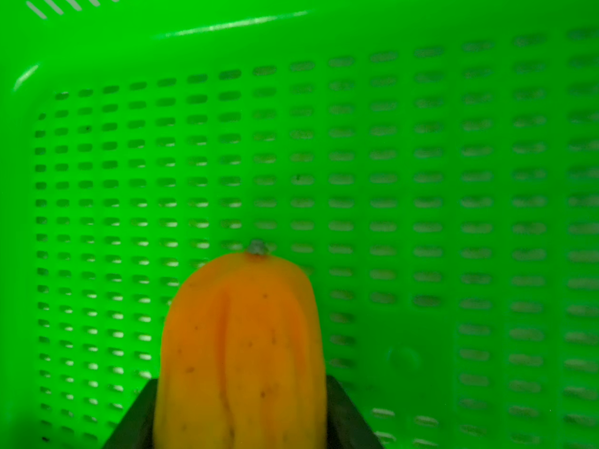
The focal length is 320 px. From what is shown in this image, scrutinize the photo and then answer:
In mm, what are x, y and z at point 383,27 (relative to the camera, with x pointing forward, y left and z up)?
(100, -24, 55)

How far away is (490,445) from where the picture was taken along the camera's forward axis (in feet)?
0.346

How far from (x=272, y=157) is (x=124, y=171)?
5.7 cm

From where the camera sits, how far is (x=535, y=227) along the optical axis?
0.334 feet

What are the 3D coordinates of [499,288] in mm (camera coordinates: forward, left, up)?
(103, -54, -17)

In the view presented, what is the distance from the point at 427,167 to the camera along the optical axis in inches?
4.01

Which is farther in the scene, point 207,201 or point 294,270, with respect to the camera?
point 207,201

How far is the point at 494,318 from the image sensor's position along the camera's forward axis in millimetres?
103

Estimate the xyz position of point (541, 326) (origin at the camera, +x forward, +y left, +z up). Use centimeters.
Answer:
(10.2, -6.4, -2.6)

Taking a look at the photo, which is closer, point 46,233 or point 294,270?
point 294,270

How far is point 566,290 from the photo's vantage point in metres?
0.101

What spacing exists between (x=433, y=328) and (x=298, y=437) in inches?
2.10

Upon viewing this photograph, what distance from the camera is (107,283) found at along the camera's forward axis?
0.113m

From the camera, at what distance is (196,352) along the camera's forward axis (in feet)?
0.233

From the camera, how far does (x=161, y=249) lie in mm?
111

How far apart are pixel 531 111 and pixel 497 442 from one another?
8.7 cm

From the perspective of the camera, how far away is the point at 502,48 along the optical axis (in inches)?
3.85

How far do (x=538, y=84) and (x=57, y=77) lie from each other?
161 millimetres

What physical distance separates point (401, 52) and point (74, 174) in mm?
123

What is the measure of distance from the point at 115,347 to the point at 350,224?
0.322 feet
